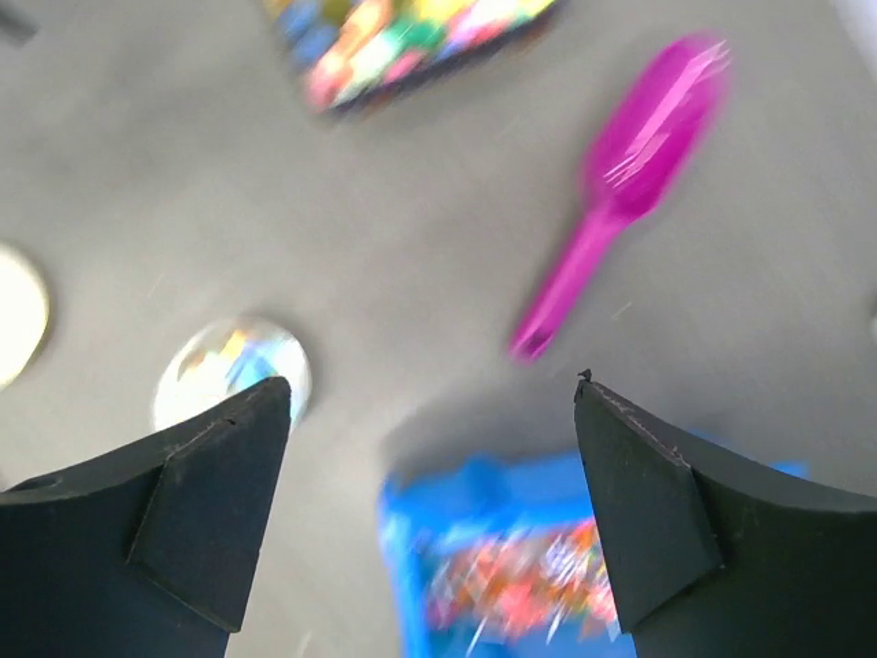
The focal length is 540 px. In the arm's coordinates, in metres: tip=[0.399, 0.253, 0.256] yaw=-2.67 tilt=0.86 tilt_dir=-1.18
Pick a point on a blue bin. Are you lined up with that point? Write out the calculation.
Blue bin: at (491, 499)
Where the gripper would land if lowered vertically: (403, 346)
Error right in the image ≈ 0.051 m
Error up in the image ≈ -0.087 m
Image right, in the arm's axes = (cos(yaw), sin(yaw)) = (cos(-2.67), sin(-2.67)) = (-0.891, -0.454)
Image up, in the arm's axes = (-sin(yaw), cos(yaw)) = (0.454, -0.891)
Move = error right · image right + error up · image up = 0.051 · (-0.891, -0.454) + (-0.087) · (0.454, -0.891) = (-0.085, 0.054) m
Goal = tip + move = (0.399, 0.253) + (-0.085, 0.054) = (0.314, 0.307) m
Length of the move = √((-0.085)² + 0.054²) = 0.101 m
Lined up (within 0.02 m)? 0.101 ≥ 0.02, so no
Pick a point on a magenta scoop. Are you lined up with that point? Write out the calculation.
Magenta scoop: at (652, 133)
Where the gripper would land if lowered vertically: (403, 346)
Error right in the image ≈ 0.155 m
Error up in the image ≈ 0.140 m
Image right, in the arm's axes = (cos(yaw), sin(yaw)) = (cos(-2.67), sin(-2.67)) = (-0.891, -0.454)
Image up, in the arm's axes = (-sin(yaw), cos(yaw)) = (0.454, -0.891)
Move = error right · image right + error up · image up = 0.155 · (-0.891, -0.454) + 0.140 · (0.454, -0.891) = (-0.075, -0.195) m
Goal = tip + move = (0.399, 0.253) + (-0.075, -0.195) = (0.324, 0.058) m
Length of the move = √((-0.075)² + (-0.195)²) = 0.209 m
Lined up (within 0.02 m)? 0.209 ≥ 0.02, so no
